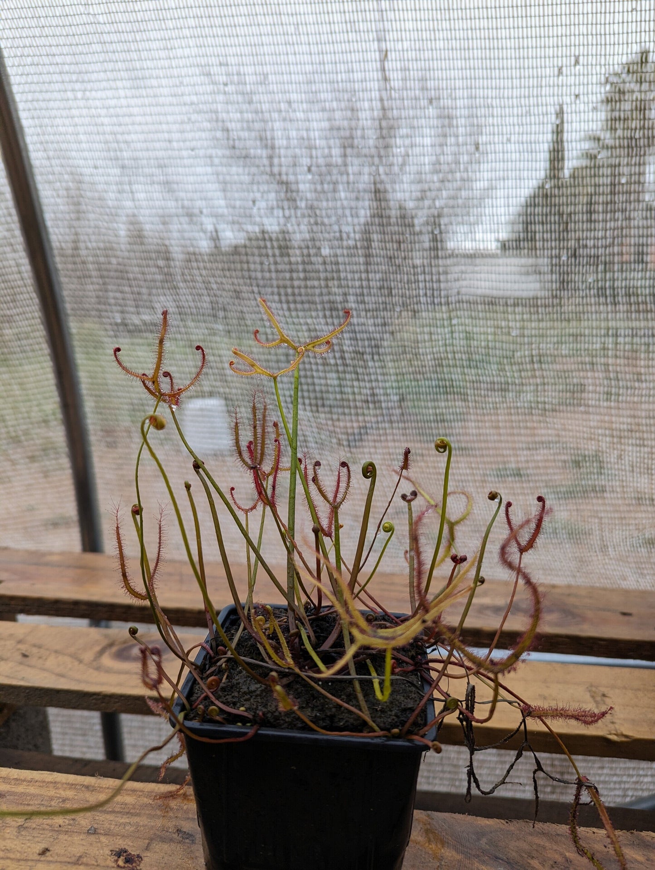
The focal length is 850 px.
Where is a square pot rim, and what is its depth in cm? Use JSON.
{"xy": [291, 731], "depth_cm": 29.9}
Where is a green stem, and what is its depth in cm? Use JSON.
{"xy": [291, 494], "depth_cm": 33.7}
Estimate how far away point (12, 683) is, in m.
0.481
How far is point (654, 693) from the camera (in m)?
0.475
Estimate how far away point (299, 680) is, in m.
0.334
